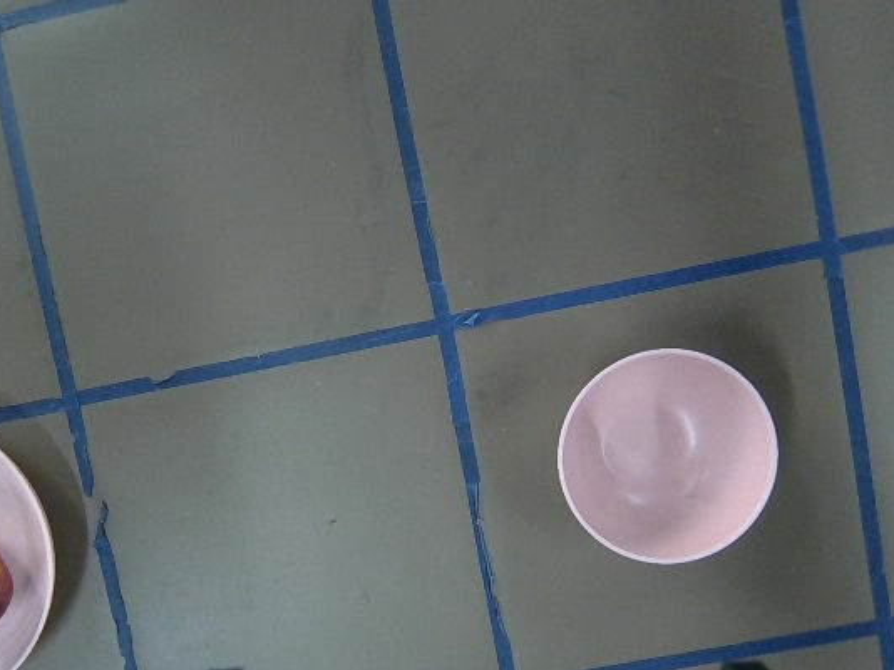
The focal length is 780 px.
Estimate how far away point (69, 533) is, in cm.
49.3
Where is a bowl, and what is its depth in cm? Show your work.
Pixel: (668, 443)
Opposite edges: (590, 533), (745, 378)
Apparent size = √((745 - 590)² + (533 - 378)²) = 219 px
True size ≈ 11.8 cm
Depth = focal length · true size / apparent size = 780 · 11.8 / 219 = 42.0 cm
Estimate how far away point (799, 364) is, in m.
0.463
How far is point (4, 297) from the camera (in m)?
0.482
